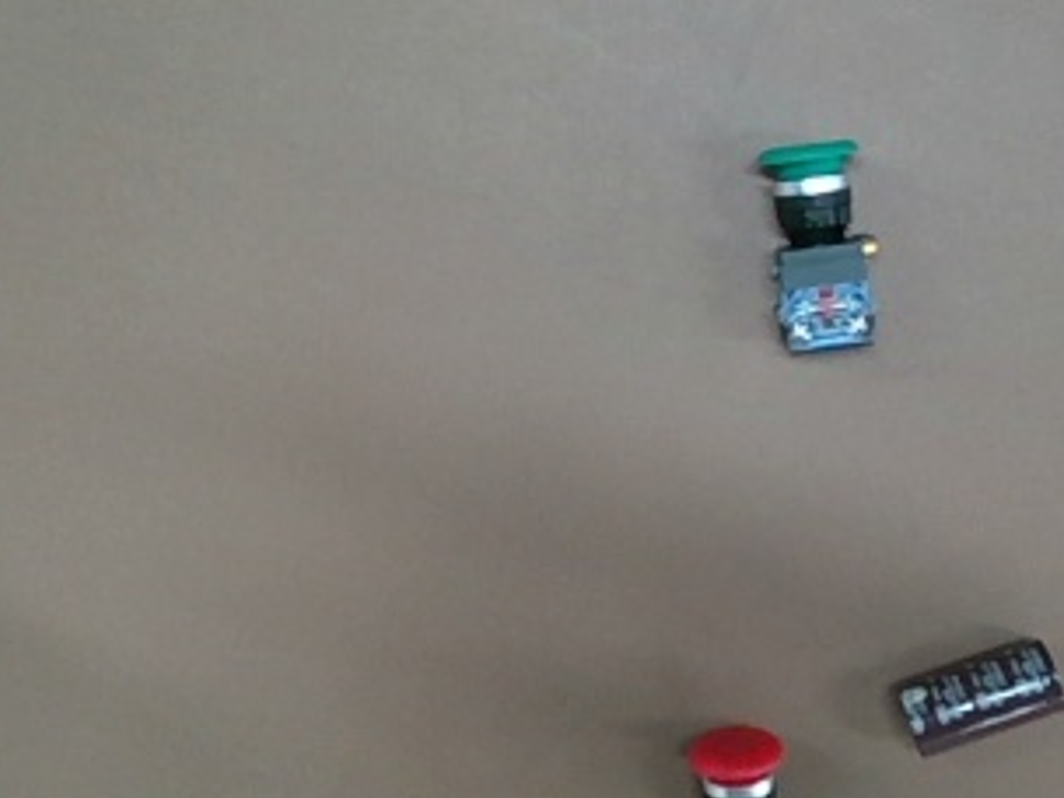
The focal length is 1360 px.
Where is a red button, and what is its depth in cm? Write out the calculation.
Position in the image: (729, 757)
Endpoints: (691, 756), (782, 756)
Span in pixels = 782 − 691 = 91 px
Physical span ≈ 3.6 cm
Distance = focal length × physical span ÷ span in pixels = 1360 × 3.6 ÷ 91 = 53.8 cm
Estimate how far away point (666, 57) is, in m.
0.532
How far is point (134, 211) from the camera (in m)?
0.551
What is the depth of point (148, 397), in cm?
56.0
